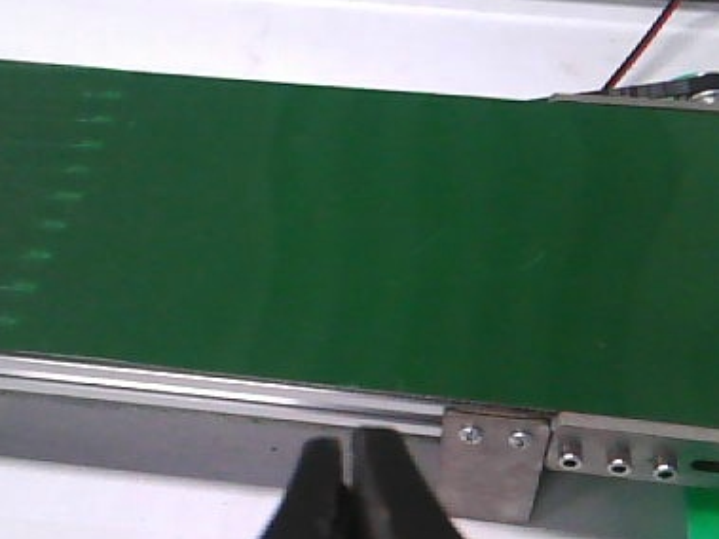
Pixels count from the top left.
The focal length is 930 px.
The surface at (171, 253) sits 32.9 cm from the camera.
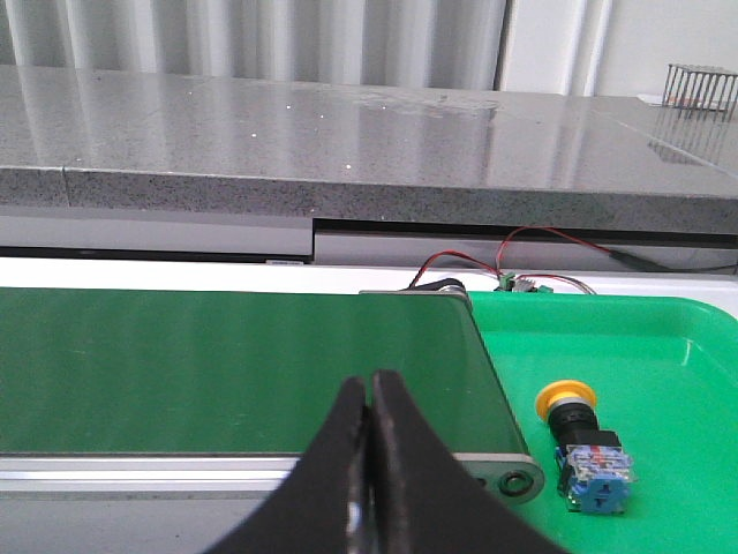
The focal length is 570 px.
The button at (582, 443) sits 32.6 cm from the camera.
